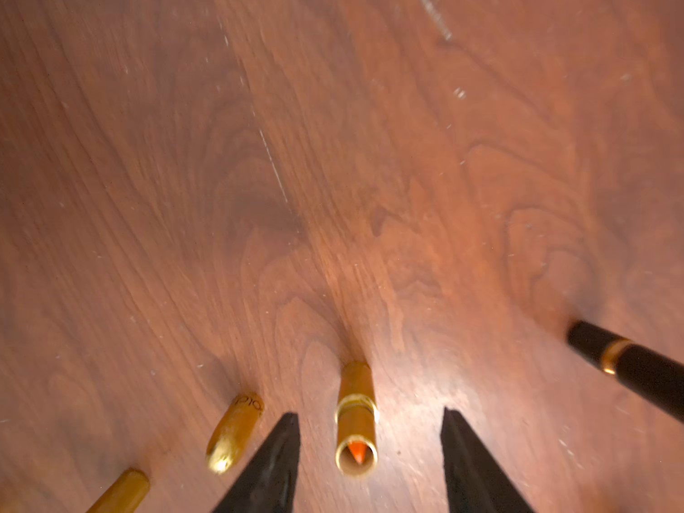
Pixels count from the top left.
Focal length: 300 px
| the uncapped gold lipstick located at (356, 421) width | 1.8 cm |
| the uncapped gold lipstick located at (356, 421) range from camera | 12.9 cm |
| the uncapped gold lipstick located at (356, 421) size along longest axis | 5.6 cm |
